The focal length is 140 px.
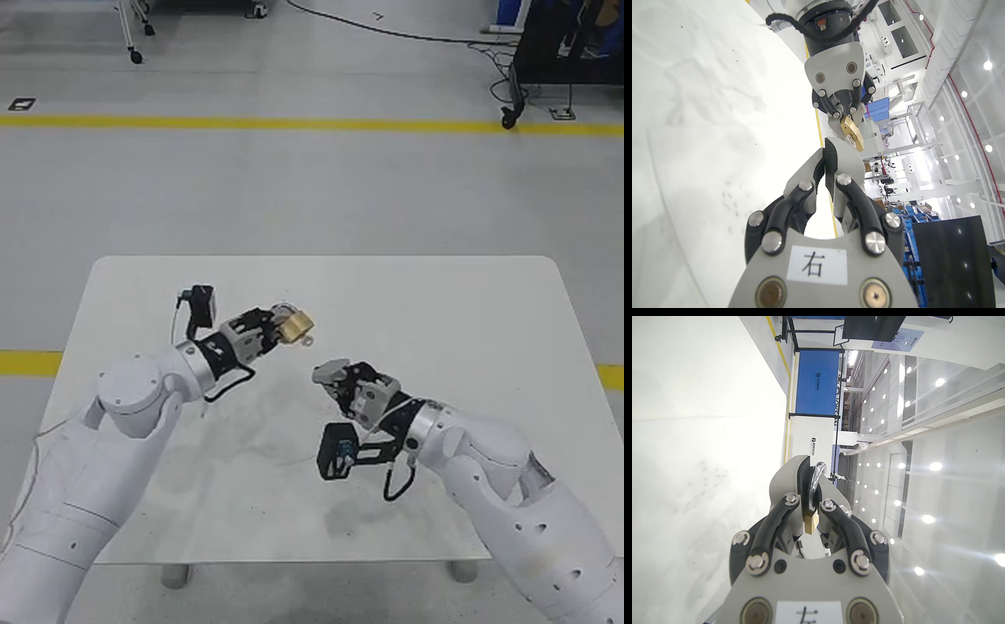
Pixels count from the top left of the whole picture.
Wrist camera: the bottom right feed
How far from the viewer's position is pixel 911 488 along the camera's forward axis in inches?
227.61

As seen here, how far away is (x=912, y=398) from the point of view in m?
5.359

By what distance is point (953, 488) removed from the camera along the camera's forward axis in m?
4.206

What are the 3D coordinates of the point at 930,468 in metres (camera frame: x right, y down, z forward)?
(4.423, -0.078, 5.046)

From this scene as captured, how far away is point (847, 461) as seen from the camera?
9.459 m

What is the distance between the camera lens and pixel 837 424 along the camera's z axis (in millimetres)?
3406

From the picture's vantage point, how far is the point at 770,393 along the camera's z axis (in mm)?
465

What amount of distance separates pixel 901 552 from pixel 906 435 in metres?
5.163

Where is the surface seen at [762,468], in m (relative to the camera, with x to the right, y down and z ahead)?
(-0.174, -0.007, 0.481)

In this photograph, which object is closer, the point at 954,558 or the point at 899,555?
the point at 954,558

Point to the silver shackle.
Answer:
[817, 475]

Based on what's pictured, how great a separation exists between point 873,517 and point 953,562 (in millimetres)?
4016

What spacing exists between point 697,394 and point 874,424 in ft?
27.628

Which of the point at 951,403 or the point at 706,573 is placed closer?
the point at 706,573

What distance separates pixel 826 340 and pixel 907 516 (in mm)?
6749

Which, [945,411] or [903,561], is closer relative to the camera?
[945,411]

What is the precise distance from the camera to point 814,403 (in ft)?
11.200

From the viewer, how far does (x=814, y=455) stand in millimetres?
3478
